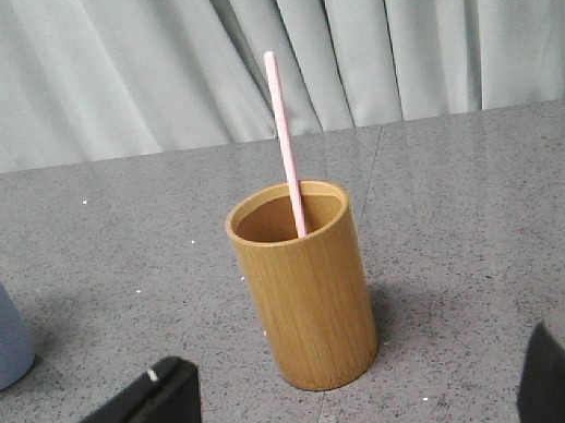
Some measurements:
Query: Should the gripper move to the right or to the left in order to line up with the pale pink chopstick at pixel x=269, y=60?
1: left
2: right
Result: 1: left
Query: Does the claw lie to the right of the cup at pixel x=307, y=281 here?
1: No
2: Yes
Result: 2: Yes
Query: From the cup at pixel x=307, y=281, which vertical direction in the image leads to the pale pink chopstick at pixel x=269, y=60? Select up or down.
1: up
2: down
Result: 1: up
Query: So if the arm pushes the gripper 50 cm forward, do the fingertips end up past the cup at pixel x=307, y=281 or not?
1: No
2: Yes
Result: 2: Yes
